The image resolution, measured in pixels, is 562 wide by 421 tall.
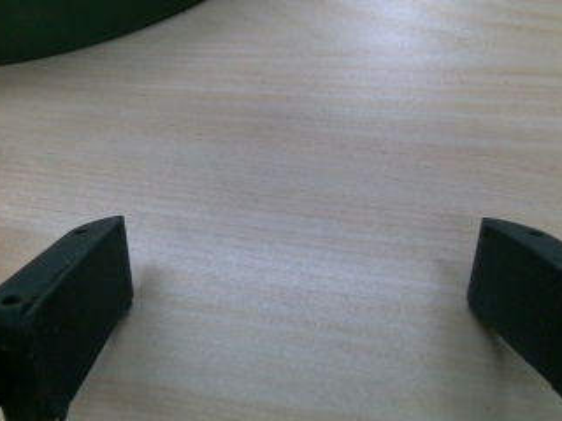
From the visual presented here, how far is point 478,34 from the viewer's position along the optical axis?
0.492 ft

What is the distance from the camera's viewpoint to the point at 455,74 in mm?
139

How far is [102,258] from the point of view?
0.073 m

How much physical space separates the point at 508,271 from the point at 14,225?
0.410 feet

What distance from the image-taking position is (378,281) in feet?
0.335

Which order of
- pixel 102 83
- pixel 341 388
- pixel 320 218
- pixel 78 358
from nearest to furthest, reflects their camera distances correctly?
pixel 78 358, pixel 341 388, pixel 320 218, pixel 102 83

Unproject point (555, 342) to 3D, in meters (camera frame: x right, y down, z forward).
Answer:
(0.048, 0.023, 0.069)

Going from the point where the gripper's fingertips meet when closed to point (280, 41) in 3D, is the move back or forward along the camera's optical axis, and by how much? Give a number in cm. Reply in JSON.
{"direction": "forward", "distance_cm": 3.2}

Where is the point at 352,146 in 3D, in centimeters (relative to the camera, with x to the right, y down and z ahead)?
(2.2, -2.0, 12.2)

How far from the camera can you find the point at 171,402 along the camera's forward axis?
0.086 m

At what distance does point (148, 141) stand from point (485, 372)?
0.372 ft

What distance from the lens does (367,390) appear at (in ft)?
0.294

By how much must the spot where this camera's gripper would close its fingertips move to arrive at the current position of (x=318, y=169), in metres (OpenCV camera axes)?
(0.008, -0.021, 0.005)

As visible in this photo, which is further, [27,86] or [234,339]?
[27,86]

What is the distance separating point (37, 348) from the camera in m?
0.055

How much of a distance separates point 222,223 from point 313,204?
0.027 m

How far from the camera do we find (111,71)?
5.29 inches

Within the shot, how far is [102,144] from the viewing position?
119 mm

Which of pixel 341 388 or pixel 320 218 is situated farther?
pixel 320 218

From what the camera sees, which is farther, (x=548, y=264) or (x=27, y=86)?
(x=27, y=86)

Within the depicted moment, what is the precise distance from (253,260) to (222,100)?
5.9 cm

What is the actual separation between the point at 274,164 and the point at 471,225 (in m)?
0.060

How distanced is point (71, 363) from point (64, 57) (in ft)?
0.394

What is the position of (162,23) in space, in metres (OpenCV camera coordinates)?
(-0.047, -0.073, 0.147)

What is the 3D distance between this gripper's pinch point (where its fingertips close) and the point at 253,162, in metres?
0.027

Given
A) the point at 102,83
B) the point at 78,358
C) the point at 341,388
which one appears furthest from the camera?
the point at 102,83

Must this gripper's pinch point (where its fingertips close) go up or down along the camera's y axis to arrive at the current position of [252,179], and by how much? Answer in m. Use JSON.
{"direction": "up", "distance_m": 0.018}
